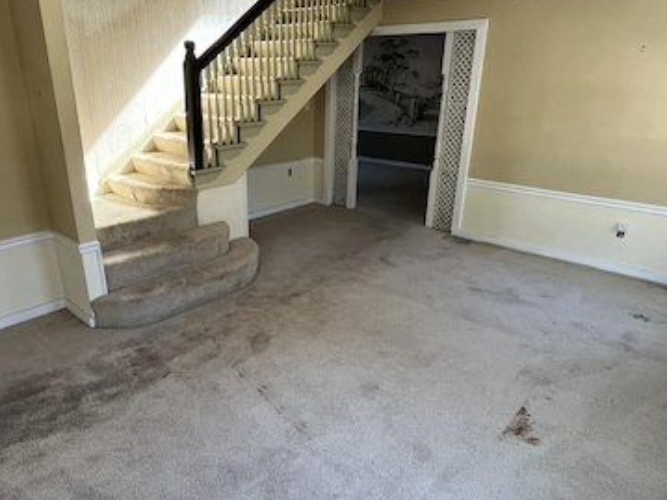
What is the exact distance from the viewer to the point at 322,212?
5872 mm

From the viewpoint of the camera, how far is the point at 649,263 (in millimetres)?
4148

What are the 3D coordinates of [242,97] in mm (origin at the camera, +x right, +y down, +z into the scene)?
(-829, -1332, 4108)

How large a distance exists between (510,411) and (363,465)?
87 centimetres

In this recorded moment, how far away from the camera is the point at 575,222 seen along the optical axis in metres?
4.42

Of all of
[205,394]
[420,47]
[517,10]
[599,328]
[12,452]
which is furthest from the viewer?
[420,47]

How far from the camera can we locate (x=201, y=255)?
3.71 meters

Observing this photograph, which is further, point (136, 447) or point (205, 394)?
point (205, 394)

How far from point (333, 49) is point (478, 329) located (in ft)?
10.2

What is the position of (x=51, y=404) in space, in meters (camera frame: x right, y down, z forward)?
(-1.49, 0.81, 2.32)

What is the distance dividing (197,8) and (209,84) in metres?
1.23

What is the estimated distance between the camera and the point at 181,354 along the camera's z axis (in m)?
2.84

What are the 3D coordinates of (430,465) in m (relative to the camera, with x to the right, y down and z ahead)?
(0.41, 0.95, 2.10)

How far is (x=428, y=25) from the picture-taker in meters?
4.88

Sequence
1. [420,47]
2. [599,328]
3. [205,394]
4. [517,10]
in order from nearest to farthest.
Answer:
[205,394] → [599,328] → [517,10] → [420,47]

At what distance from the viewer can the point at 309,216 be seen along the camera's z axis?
5725 mm

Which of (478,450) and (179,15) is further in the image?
(179,15)

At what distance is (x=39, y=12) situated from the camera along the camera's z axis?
2.42m

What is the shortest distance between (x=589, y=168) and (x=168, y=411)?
387cm

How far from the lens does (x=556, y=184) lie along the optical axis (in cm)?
445

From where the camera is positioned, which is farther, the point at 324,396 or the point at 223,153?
the point at 223,153

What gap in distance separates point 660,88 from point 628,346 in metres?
2.04

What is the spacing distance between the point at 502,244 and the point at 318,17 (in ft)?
9.43
